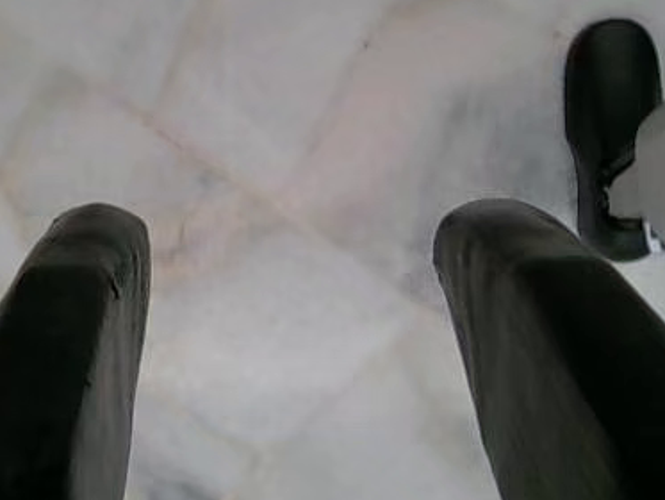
What's the distance from my viewpoint to the marble floor near <259, 9>? A rough figure will do. -> 0.61 metres
What's the distance from my viewpoint to the point at <635, 315>? A rough figure will do. -> 0.07 metres
What's the distance from my viewpoint to the point at <98, 140>? A rough figure will do. -> 0.63 metres
What's the distance from my viewpoint to the point at <569, 20>? A rough figure will do. -> 0.60 metres
What's the distance from my viewpoint to the point at <289, 86>? A rough figure will do. -> 0.62 metres
What's the distance from my viewpoint to the point at <191, 402>? A rough figure will do. -> 0.68 metres
Checking: how far is the point at <254, 72> from my camera right now? A rough figure will do. -> 0.62 metres
So how far away from us is the point at <574, 77> in this picture? A rough figure will do. -> 0.60 metres
